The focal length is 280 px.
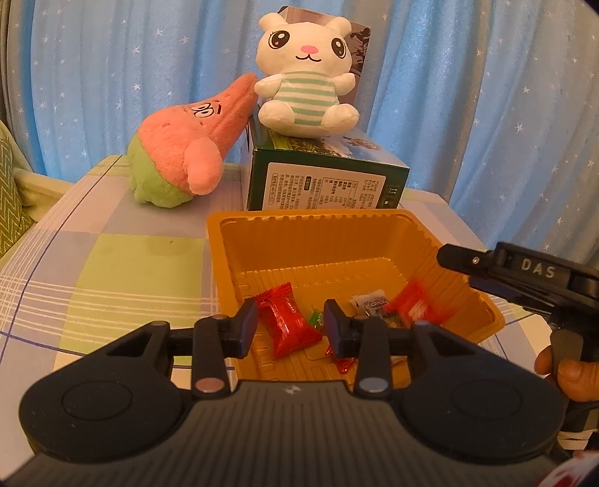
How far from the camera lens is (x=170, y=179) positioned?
34.1 cm

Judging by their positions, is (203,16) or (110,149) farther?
(110,149)

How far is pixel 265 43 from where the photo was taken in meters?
0.286

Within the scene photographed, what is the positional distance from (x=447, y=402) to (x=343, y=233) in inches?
11.76

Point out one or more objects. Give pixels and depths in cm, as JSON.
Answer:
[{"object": "red packet", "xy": [288, 326], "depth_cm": 23.6}, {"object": "pink plush", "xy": [187, 150], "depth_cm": 33.6}, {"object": "green box", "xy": [322, 180], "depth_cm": 33.0}, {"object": "tabletop", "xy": [112, 270], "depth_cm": 27.4}, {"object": "orange tray", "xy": [374, 240], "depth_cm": 36.6}, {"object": "white bunny plush", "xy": [305, 75], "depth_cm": 29.0}]

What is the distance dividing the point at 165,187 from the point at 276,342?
0.825ft

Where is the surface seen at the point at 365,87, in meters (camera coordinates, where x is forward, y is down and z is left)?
(0.510, -0.310, -0.152)

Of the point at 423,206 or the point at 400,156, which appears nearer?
the point at 423,206

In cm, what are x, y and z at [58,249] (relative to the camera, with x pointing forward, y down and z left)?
(27.1, 1.7, 30.5)

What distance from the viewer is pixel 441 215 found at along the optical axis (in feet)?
1.807

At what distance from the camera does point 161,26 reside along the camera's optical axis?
0.478m

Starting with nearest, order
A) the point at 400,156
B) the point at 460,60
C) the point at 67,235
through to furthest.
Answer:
the point at 67,235 → the point at 460,60 → the point at 400,156

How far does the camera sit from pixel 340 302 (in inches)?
12.14

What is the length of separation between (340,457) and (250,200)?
0.309 m

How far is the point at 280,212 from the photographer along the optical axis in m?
0.309

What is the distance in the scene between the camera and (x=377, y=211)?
0.356 meters

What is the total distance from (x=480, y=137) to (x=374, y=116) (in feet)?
1.013

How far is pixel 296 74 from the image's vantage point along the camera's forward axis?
0.952 feet
